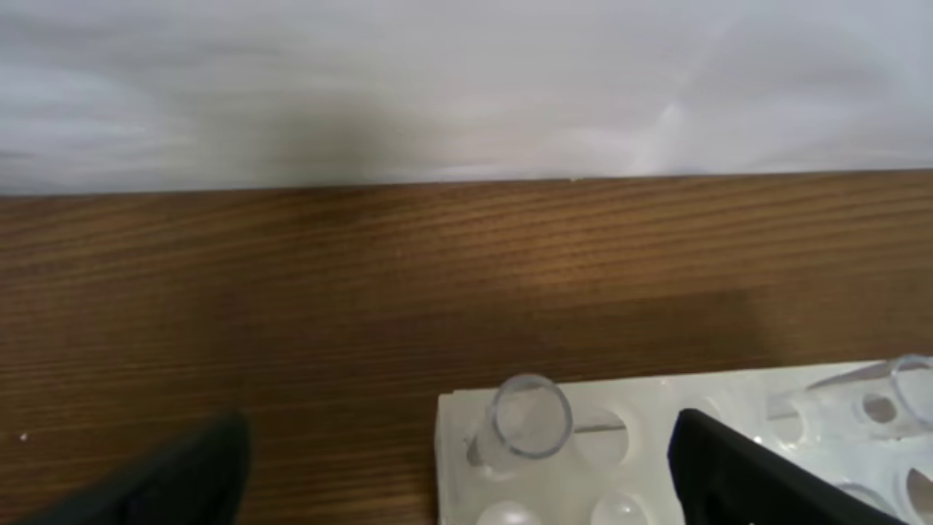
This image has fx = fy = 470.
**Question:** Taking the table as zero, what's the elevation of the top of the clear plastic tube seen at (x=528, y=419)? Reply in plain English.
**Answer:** It reaches 9.4cm.

